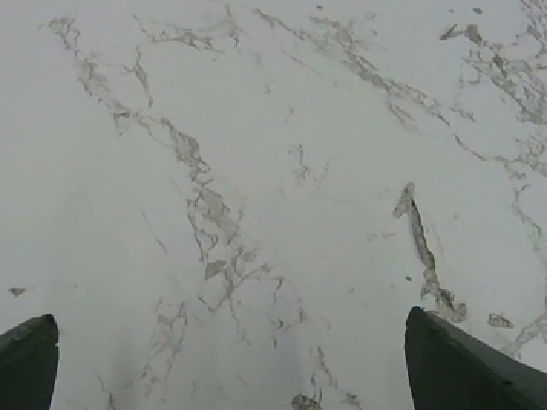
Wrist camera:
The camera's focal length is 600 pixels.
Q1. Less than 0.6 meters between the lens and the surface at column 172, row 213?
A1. yes

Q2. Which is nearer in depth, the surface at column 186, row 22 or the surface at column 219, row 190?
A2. the surface at column 219, row 190

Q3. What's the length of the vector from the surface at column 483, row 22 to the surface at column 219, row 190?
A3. about 0.166 meters

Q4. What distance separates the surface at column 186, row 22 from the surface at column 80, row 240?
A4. about 0.129 meters

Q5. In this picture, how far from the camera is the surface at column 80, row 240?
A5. about 0.232 meters

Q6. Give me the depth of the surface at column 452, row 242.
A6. about 0.242 meters

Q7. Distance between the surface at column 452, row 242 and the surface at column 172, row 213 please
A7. about 0.112 meters

